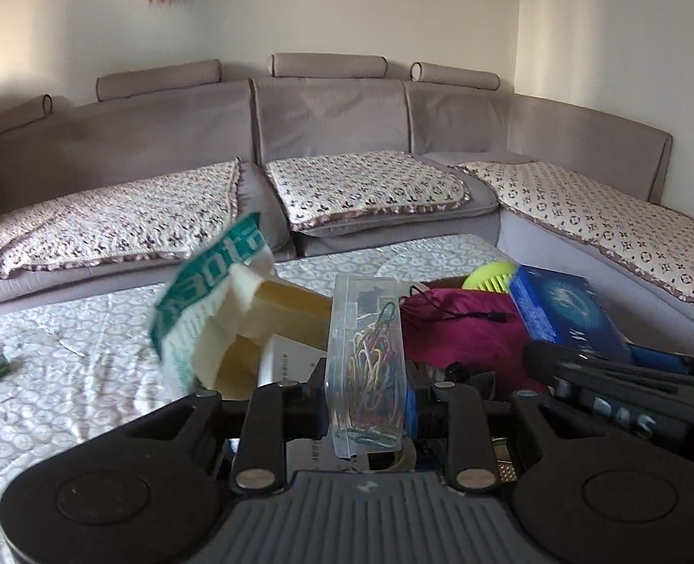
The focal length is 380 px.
Prompt: Depth reading at the spot at pixel column 581, row 241? [centimetres]
Response: 74.4

Prompt: How far does the spot at pixel column 333, row 1 lie from the point of view of this shot? [centimetres]
Response: 112.8

Prompt: does the spot at pixel column 389, row 290 sit closer to the lens than the spot at pixel column 114, row 54 does
True or false?
Response: true

Prompt: Which one's further back, the spot at pixel column 233, row 430 or the spot at pixel column 296, row 2?
Response: spot at pixel column 296, row 2

Prompt: How far away does the spot at pixel column 652, row 98 sit from the point where this was shot? [centimetres]
Response: 91.0

